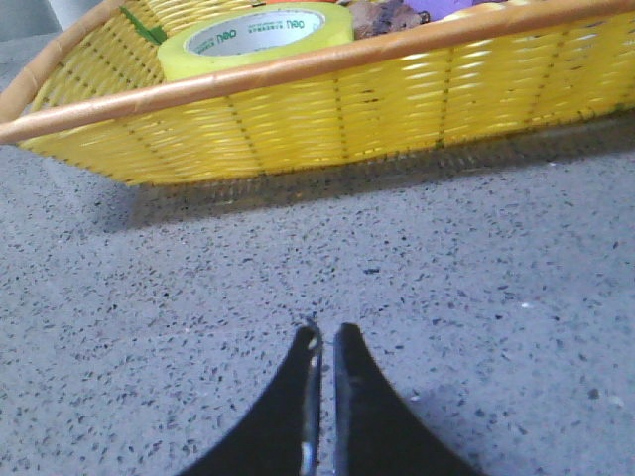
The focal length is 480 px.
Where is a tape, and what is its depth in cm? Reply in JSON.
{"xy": [272, 32], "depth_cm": 31.3}
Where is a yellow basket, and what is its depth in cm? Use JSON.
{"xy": [512, 66], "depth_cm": 19.4}
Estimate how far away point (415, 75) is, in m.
0.190
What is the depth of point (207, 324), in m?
0.185
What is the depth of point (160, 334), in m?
0.185
